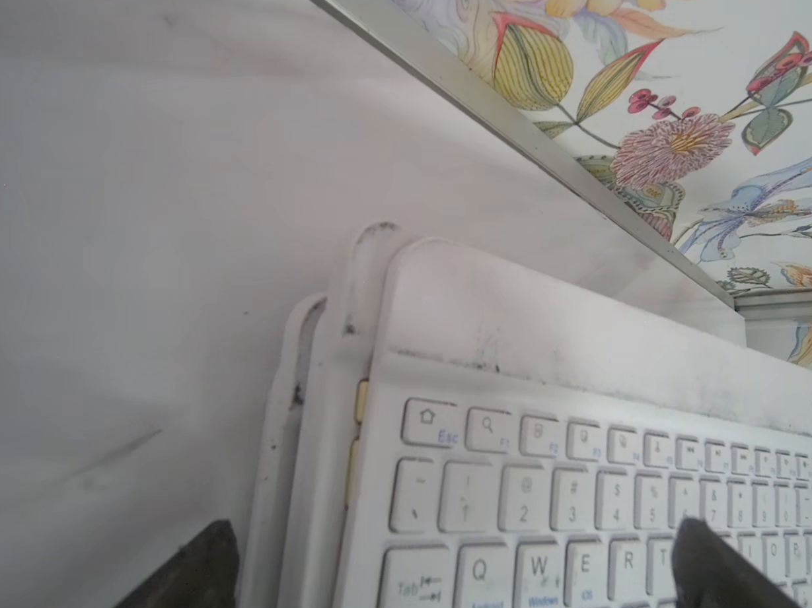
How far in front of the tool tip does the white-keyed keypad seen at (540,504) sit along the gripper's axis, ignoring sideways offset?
approx. 2.3 centimetres

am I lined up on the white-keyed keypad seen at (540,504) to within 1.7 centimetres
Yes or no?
no

